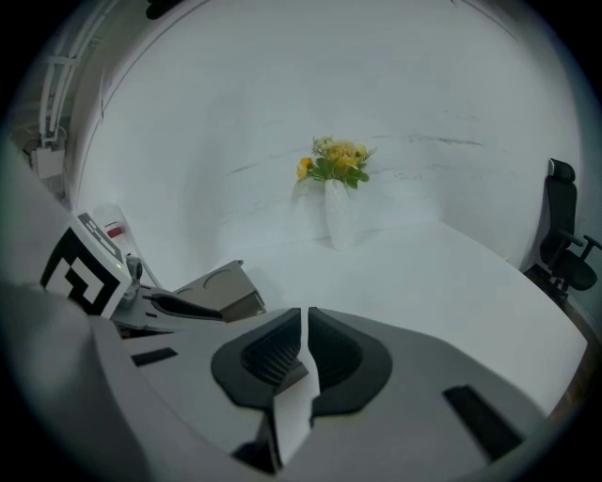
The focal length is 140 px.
What is the Euclidean distance between point 283,274 and point 385,225? Measure in meters. Answer: 0.394
Give a pixel on any container, and its distance along the optical axis in meters. Write 'NOT_FOUND' for anything that's not in the picture. Answer: 224,291, 0.268 m
